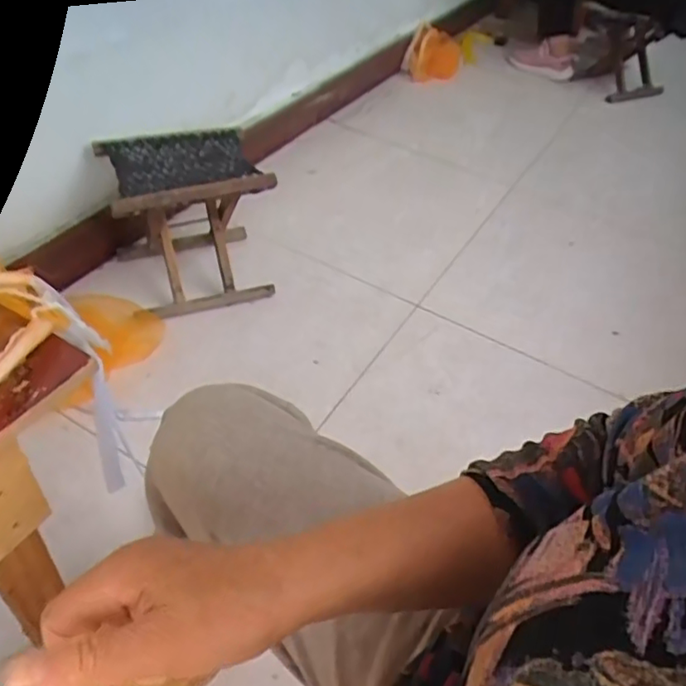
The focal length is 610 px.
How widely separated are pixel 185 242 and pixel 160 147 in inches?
10.27

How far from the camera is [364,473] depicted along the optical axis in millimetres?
451

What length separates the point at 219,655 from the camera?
25.0cm

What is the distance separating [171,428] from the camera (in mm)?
448

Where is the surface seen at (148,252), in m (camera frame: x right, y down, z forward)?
(-0.422, -0.197, 1.318)

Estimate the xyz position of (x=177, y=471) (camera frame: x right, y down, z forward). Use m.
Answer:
(-0.114, 0.088, 0.418)

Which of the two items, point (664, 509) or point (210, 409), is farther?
point (210, 409)

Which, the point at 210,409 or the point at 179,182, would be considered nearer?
the point at 210,409

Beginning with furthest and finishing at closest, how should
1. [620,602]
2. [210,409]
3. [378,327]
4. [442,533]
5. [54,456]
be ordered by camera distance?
[378,327]
[54,456]
[210,409]
[442,533]
[620,602]

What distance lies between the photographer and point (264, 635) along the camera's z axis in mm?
258

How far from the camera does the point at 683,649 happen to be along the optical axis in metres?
0.162

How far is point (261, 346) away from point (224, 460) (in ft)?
2.626

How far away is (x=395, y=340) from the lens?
3.998 ft

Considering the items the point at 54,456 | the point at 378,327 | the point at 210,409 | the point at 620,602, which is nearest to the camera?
the point at 620,602

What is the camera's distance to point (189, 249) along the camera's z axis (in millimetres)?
1363

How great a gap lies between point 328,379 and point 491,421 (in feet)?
1.041

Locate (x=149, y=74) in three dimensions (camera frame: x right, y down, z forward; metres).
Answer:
(-0.532, -0.739, 1.667)

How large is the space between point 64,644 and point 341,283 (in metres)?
1.143

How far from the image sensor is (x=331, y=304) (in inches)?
51.51

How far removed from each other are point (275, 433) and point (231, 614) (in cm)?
17.8

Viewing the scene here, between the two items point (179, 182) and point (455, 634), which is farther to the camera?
point (179, 182)

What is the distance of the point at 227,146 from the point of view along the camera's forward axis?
3.824 ft

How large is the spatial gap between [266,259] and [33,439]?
61.5 cm
